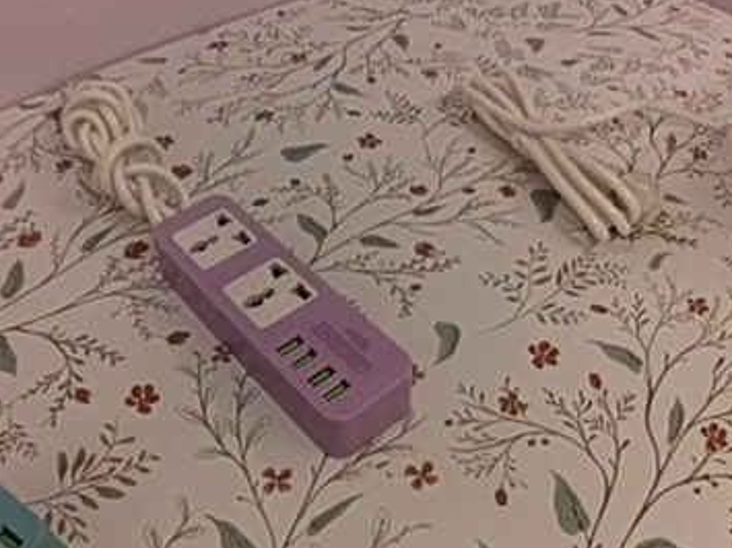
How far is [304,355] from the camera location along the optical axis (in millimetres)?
304

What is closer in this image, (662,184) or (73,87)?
(662,184)

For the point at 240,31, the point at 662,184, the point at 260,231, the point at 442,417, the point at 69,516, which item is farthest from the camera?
the point at 240,31

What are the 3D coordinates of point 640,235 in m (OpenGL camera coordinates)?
(0.168, 0.025, -0.409)

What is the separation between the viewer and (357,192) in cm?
42.9

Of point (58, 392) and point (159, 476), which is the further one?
point (58, 392)

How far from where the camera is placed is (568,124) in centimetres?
48.8

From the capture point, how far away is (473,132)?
48.1 cm

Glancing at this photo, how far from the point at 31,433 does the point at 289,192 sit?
0.689 feet

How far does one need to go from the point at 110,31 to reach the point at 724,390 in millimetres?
520

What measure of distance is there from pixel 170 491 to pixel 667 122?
441 mm

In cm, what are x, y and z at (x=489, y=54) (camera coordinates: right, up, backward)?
(10.3, 18.5, -56.6)

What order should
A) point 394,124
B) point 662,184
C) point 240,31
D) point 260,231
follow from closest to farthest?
point 260,231 < point 662,184 < point 394,124 < point 240,31

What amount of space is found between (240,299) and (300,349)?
0.135ft

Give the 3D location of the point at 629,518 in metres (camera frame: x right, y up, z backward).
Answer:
(0.115, -0.106, -0.279)

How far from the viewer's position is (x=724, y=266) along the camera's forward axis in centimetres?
39.3

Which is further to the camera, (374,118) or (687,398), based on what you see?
(374,118)

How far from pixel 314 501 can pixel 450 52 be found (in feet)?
1.333

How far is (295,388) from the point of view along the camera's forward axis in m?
0.291

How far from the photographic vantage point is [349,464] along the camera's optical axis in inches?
11.77

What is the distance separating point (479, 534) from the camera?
0.276 metres

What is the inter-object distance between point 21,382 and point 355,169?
239 millimetres

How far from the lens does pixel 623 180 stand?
42.1cm
